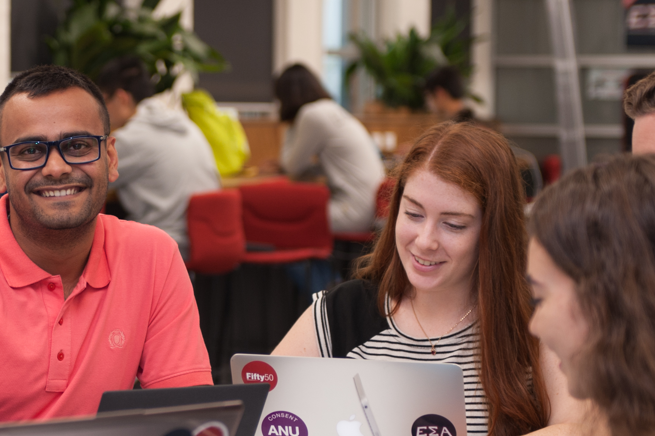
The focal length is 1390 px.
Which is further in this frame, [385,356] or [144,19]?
[144,19]

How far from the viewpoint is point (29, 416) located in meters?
2.42

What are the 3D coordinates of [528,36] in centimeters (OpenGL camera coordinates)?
(185, 168, -1321)

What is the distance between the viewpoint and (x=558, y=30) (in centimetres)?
910

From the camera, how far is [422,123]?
1052cm

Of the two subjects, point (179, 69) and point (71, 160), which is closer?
point (71, 160)

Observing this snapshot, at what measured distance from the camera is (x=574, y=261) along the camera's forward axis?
149 cm

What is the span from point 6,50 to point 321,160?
5.77 ft

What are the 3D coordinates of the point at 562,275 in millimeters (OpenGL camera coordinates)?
(247, -61, -1504)

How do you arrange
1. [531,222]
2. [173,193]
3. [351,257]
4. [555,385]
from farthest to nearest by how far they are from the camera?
[351,257] > [173,193] > [555,385] > [531,222]

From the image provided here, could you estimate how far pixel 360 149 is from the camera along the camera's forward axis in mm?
7192

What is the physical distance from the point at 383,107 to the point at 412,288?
8.06 meters

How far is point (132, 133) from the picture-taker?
5.74 meters

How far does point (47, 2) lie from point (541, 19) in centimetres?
715

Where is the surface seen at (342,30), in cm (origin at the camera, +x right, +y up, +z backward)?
(11, 145, -1086)

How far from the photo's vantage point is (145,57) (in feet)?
21.6

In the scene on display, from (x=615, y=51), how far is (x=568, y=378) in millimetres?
11714

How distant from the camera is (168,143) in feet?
18.9

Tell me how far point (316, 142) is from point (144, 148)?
1662 millimetres

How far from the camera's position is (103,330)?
2497 millimetres

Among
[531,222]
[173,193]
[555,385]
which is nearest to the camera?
[531,222]

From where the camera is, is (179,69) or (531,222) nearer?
(531,222)

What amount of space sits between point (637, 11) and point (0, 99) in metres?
10.8
